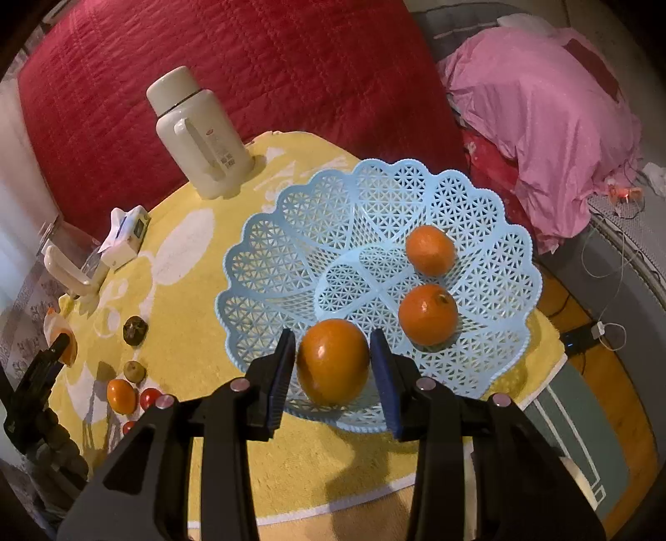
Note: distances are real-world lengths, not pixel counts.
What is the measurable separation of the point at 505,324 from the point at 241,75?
3.258ft

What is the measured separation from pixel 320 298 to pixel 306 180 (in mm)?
191

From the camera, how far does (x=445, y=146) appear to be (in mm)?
954

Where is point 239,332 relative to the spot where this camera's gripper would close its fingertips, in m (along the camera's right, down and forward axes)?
(-0.058, 0.001, 0.021)

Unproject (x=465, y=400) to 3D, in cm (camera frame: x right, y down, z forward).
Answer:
(4.6, 4.4, 7.0)

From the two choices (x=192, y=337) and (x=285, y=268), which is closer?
(x=285, y=268)

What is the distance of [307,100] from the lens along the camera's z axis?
0.76 meters

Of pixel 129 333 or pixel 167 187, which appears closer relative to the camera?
pixel 129 333

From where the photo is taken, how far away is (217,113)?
13.03 inches

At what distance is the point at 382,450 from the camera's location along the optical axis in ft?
0.42

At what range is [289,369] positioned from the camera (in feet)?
0.32

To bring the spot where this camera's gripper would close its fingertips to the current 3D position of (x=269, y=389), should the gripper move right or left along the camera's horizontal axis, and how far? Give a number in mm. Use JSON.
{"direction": "left", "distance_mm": 21}

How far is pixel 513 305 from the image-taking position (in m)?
0.12

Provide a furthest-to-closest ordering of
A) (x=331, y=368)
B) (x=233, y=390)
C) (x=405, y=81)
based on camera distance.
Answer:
(x=405, y=81) > (x=331, y=368) > (x=233, y=390)

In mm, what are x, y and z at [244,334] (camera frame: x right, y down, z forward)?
(-54, 39, 152)

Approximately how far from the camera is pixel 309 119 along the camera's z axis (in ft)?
2.63

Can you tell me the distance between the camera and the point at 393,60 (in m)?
0.73

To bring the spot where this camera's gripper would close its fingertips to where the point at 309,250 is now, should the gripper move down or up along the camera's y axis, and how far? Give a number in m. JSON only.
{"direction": "up", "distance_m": 0.056}

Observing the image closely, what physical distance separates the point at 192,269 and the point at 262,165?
0.731ft

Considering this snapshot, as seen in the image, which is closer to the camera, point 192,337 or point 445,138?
point 192,337

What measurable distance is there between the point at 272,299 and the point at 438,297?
120mm

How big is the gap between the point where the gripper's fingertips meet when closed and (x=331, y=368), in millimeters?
27

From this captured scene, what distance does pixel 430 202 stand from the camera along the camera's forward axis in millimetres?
209

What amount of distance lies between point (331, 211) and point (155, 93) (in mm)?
361

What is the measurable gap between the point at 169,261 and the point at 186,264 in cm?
4.9

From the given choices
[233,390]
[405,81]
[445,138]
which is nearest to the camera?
[233,390]

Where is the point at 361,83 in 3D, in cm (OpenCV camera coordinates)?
(11.8, -70.3, 76.1)
